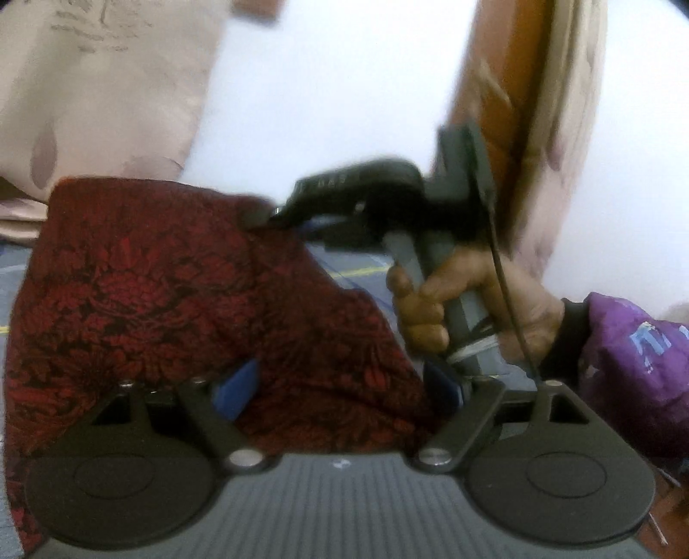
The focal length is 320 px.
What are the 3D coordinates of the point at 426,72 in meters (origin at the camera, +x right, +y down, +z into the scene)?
(0.198, -0.494, 0.598)

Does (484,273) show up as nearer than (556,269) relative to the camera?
Yes

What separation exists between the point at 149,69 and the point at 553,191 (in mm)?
1170

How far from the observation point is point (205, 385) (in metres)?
0.095

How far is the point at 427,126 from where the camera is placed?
681mm

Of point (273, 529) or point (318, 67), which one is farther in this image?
point (318, 67)

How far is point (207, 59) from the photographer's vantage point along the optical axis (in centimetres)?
35.9

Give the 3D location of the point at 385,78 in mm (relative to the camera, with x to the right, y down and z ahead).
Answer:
(95, -437, 566)

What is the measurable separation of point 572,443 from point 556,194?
117.6 centimetres

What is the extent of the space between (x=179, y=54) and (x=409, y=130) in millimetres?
517

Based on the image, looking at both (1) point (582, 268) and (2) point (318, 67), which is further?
(1) point (582, 268)

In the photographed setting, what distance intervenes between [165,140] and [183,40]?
0.162 metres

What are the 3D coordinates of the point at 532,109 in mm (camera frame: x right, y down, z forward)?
(664, -609, 827)

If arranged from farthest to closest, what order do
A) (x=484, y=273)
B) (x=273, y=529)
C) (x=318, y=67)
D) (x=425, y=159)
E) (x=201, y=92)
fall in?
(x=425, y=159) → (x=318, y=67) → (x=201, y=92) → (x=484, y=273) → (x=273, y=529)

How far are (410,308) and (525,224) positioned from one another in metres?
0.938

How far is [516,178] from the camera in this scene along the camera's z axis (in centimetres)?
93.1

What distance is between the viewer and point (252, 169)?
0.520m

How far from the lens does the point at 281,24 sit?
397 millimetres

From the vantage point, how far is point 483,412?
0.245 feet

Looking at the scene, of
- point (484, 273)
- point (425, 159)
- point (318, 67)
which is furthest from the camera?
point (425, 159)

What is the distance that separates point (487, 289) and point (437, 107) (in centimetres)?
65.5

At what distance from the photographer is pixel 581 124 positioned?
823mm

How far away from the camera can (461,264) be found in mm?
191
